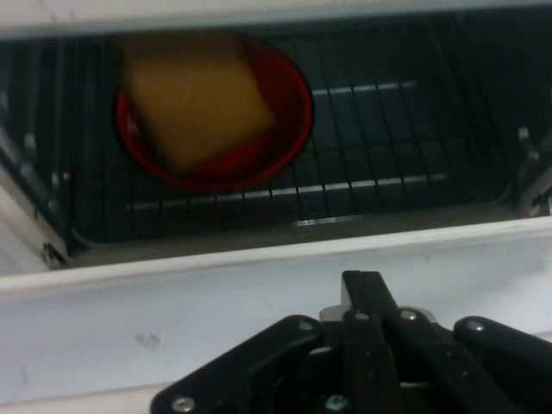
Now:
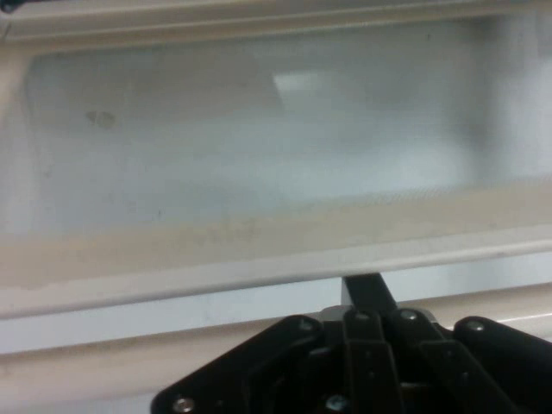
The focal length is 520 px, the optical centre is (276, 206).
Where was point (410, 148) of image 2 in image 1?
hidden
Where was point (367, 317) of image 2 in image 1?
on the gripper
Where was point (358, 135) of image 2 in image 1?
hidden
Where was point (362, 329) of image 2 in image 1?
on the gripper
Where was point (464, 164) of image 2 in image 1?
hidden
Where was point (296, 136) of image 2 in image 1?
hidden
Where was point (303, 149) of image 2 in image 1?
hidden
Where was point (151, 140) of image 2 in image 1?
[193, 355]
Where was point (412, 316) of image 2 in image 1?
on the gripper
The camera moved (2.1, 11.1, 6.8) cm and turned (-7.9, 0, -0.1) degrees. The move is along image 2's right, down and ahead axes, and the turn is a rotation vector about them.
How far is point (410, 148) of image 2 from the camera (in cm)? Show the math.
Match in image 1: hidden, so can't triangulate
Depth ≈ 38.8 cm
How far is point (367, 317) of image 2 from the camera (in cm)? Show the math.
Match in image 1: it moves with the camera, so can't triangulate
Depth ≈ 13.7 cm
